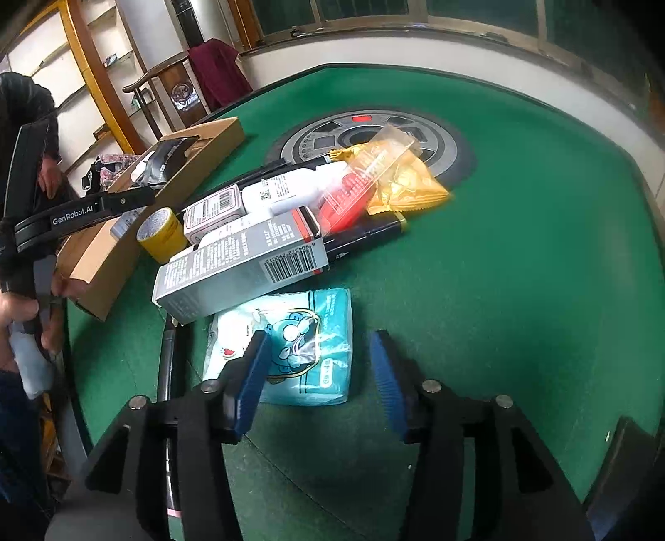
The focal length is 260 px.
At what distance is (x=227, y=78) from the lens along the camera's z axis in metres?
0.828

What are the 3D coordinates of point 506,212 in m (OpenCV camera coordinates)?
(0.141, -0.047, 0.152)

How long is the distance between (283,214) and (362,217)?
0.052 metres

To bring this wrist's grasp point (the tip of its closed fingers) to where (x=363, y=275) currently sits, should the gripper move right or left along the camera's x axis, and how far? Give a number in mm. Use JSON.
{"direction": "right", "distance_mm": 24}

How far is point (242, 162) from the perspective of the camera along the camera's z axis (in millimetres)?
269

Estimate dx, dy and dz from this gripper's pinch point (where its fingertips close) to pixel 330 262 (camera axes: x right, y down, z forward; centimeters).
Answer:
(0.5, -4.4, 2.9)

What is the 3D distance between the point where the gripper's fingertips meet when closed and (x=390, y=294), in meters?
0.046

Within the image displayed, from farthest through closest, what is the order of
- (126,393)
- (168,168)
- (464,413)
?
(168,168) > (126,393) > (464,413)

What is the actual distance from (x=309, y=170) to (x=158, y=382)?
176 mm

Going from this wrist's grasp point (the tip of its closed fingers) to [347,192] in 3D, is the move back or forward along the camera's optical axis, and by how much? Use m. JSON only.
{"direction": "forward", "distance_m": 0.025}

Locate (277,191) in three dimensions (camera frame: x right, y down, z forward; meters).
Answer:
(-0.029, -0.056, 0.165)

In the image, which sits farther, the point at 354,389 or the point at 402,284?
the point at 402,284

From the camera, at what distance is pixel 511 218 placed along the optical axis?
0.483 ft

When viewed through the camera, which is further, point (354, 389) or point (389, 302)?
point (389, 302)

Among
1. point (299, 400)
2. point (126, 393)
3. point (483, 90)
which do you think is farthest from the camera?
point (483, 90)

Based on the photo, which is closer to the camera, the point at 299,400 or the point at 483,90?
the point at 299,400

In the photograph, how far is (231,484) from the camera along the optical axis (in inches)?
3.61

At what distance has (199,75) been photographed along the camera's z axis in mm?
773

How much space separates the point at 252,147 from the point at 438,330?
0.972 ft

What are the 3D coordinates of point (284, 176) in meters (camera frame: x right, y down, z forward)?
(-0.026, -0.069, 0.171)

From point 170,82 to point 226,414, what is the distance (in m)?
1.252

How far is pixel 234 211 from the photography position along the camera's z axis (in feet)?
0.525

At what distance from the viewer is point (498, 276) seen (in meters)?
0.126

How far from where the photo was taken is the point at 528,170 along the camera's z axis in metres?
0.173

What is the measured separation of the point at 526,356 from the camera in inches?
3.81

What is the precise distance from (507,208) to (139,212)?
0.314 m

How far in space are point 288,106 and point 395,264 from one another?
369 mm
